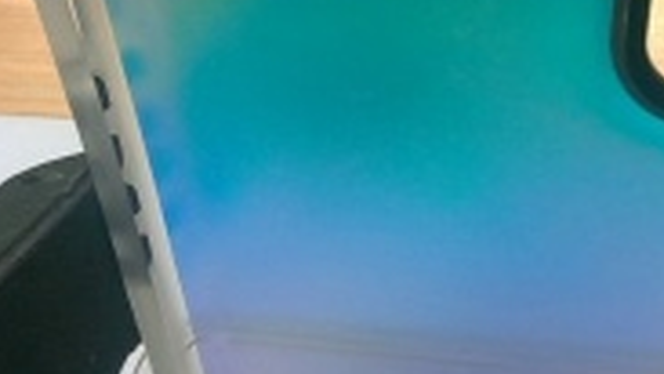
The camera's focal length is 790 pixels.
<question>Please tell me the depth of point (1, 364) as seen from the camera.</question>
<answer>0.071 metres</answer>
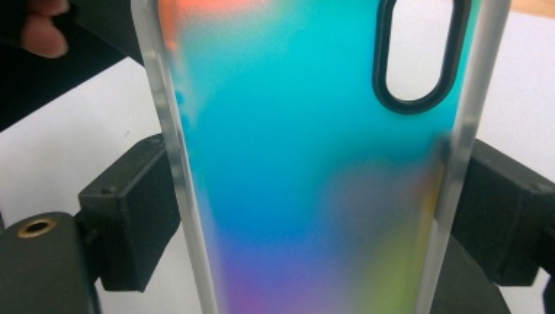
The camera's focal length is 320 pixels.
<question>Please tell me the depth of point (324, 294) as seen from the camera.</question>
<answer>0.095 metres</answer>
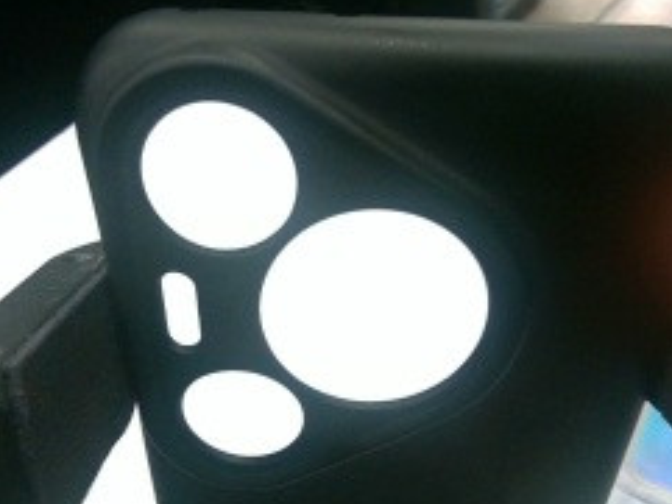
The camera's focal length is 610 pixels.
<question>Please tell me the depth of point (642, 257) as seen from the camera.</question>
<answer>0.079 metres</answer>
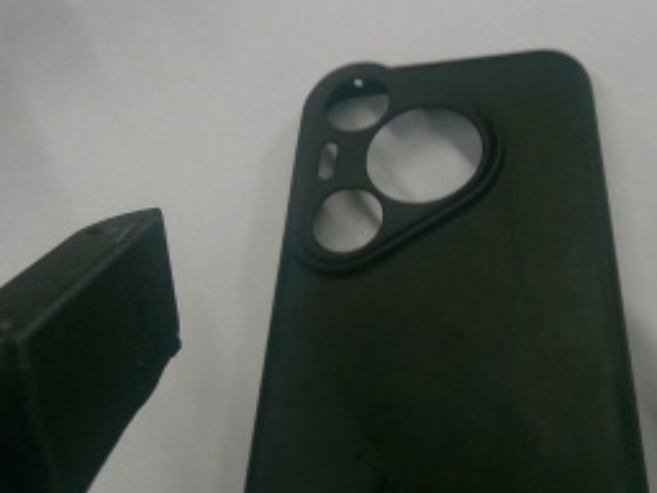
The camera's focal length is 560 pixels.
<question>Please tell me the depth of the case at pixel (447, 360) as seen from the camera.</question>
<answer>0.111 metres</answer>
